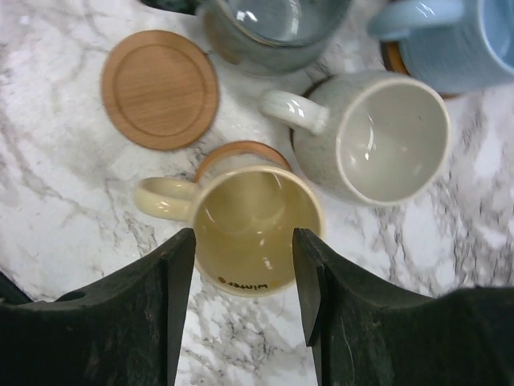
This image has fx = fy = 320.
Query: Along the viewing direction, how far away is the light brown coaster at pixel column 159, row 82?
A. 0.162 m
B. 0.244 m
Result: B. 0.244 m
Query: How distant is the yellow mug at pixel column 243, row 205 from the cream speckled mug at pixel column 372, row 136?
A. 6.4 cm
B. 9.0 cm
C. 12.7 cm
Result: C. 12.7 cm
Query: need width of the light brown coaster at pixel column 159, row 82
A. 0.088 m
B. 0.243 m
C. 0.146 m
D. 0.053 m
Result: A. 0.088 m
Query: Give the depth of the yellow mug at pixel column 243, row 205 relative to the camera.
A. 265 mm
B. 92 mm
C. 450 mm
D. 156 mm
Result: A. 265 mm
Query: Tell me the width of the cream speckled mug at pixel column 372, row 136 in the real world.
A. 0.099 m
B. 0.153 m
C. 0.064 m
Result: A. 0.099 m
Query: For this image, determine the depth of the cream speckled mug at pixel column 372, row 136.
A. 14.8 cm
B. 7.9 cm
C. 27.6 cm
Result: C. 27.6 cm
